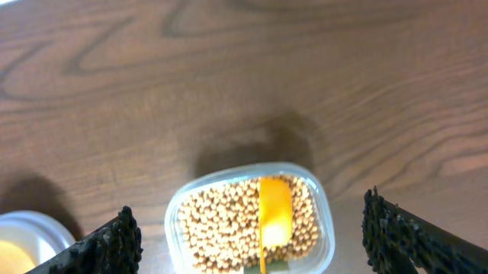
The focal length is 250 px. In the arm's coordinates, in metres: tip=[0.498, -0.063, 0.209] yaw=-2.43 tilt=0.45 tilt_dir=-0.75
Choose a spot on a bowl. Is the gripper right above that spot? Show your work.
Bowl: at (241, 171)
Where the gripper would land: (250, 174)
Gap right in the image ≈ -0.009 m
Gap up in the image ≈ 0.003 m
Image right, in the arm's axes = (cos(yaw), sin(yaw)) = (cos(-2.43), sin(-2.43)) = (-0.757, -0.653)
Image up, in the arm's axes = (-sin(yaw), cos(yaw)) = (0.653, -0.757)
Move = gap right · image right + gap up · image up = -0.009 · (-0.757, -0.653) + 0.003 · (0.653, -0.757) = (0.009, 0.004) m
New position = tip + move = (0.498, -0.063) + (0.009, 0.004) = (0.507, -0.059) m
Distance to move = √(0.009² + 0.004²) = 0.010 m
Lined up (within 0.02 m)? 0.010 < 0.02, so yes
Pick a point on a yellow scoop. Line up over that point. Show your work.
Yellow scoop: at (275, 192)
Where the gripper would land: (250, 174)
Gap right in the image ≈ 0.024 m
Gap up in the image ≈ -0.015 m
Image right, in the arm's axes = (cos(yaw), sin(yaw)) = (cos(-2.43), sin(-2.43)) = (-0.757, -0.653)
Image up, in the arm's axes = (-sin(yaw), cos(yaw)) = (0.653, -0.757)
Move = gap right · image right + gap up · image up = 0.024 · (-0.757, -0.653) + (-0.015) · (0.653, -0.757) = (-0.028, -0.004) m
New position = tip + move = (0.498, -0.063) + (-0.028, -0.004) = (0.470, -0.067) m
Distance to move = √((-0.028)² + (-0.004)²) = 0.028 m
Lined up already (within 0.02 m)? 0.028 ≥ 0.02, so no
